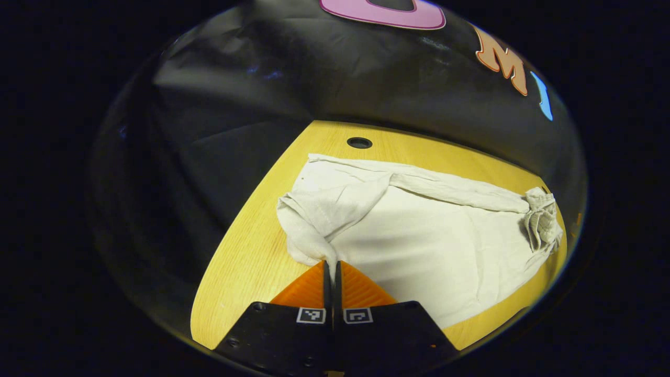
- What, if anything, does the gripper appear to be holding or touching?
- The gripper appears to be at the edge of the pale fabric, pinching or touching it.
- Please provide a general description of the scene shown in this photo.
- A wide-angle view shows a light wooden surface on which a piece of pale fabric lies, partly folded and bunched up. Two gripper fingers with orange inner parts and black-and-white markers are visible at the bottom. Dark material decorated with colourful letters fills the background.
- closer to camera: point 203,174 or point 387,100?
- Point 387,100.
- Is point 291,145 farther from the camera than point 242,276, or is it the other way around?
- Point 291,145 is further.
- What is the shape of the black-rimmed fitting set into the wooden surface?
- Round.
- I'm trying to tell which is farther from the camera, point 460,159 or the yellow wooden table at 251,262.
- Looks like point 460,159.
